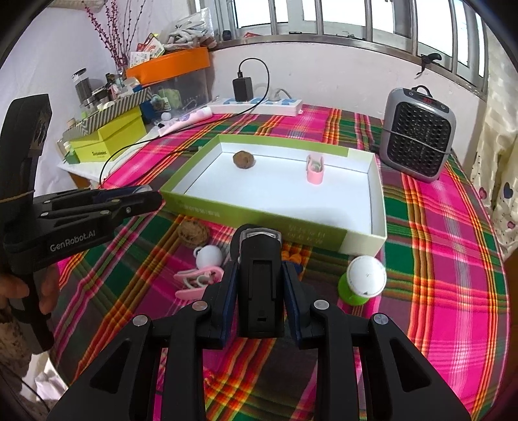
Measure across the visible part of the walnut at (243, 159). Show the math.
Physical span ≈ 2.9 cm
Endpoints: (235, 164), (253, 155)
Span in the image = √((253 - 235)² + (164 - 155)²) = 20 px
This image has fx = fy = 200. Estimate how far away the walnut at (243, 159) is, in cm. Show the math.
Distance from the camera = focal length × physical span / span in the image = 200 × 2.9 / 20 = 29.0 cm
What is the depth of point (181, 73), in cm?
43.2
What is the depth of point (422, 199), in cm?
20.9
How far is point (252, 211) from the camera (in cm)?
17.7
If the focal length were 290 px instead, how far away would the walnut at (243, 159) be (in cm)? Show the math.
Distance from the camera = focal length × physical span / span in the image = 290 × 2.9 / 20 = 42.0 cm
